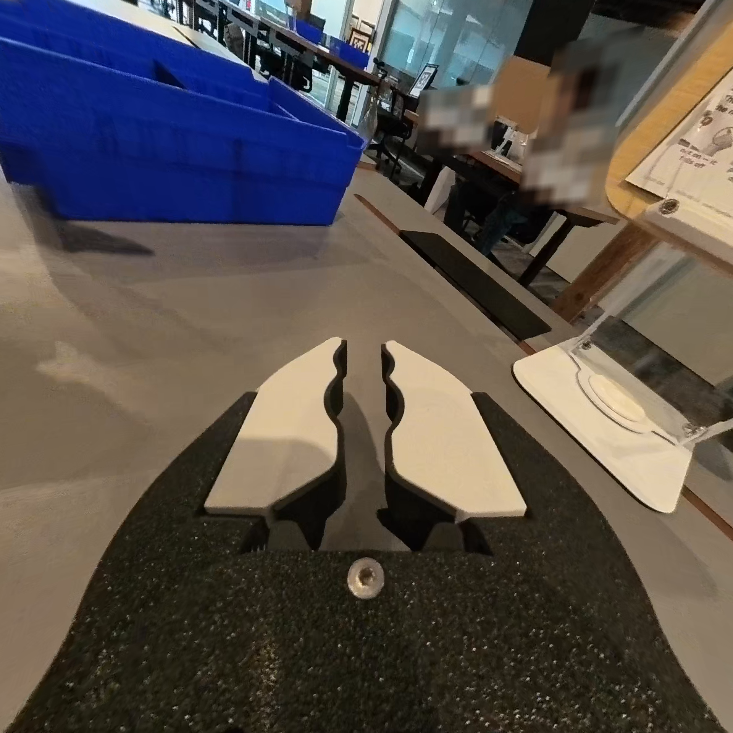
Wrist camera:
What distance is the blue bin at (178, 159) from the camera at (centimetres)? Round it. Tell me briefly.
The blue bin at (178, 159) is at a depth of 25 cm.
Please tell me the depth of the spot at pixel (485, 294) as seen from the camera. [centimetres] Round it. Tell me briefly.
The distance from the camera to the spot at pixel (485, 294) is 43 cm.
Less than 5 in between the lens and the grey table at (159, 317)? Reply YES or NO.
NO
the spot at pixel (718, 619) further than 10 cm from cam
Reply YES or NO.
YES
